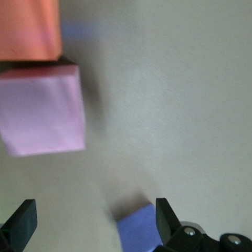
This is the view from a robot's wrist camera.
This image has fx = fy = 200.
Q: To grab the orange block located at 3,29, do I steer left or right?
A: left
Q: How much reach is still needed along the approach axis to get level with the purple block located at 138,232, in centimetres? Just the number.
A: 8.2
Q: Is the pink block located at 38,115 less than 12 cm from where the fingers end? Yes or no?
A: yes
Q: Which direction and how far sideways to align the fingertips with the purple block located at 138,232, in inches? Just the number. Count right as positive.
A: 1.9
